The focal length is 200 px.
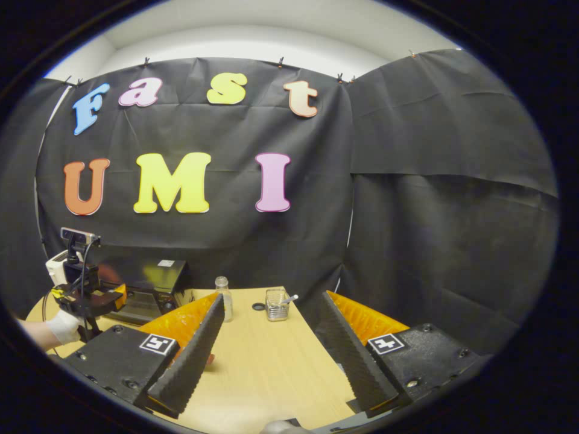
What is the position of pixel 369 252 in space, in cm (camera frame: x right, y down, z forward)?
(37.2, 18.0, 82.5)

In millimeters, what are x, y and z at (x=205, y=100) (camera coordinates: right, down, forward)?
(-372, -626, 687)

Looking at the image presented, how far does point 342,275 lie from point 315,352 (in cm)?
59.8

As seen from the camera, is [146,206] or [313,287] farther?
[313,287]

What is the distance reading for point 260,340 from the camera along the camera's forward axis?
0.467m

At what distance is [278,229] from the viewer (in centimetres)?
87.2

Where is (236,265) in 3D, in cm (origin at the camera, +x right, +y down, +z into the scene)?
(-23.9, 25.4, 83.8)

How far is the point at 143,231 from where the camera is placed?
67.7 cm

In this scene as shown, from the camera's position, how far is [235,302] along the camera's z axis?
2.164 feet

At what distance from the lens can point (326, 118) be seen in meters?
0.842

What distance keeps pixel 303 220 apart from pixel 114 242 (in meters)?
0.903

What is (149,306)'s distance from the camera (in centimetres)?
39.9

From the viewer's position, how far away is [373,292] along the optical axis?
770 millimetres

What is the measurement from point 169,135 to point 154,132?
8.6 cm

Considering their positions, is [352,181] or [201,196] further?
[352,181]

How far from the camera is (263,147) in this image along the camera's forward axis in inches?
31.75

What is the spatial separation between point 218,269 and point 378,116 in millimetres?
1094

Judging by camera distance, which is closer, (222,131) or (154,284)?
(154,284)

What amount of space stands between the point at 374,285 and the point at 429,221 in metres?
0.413

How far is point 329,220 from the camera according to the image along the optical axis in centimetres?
93.1

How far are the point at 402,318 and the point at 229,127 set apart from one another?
1.196 m
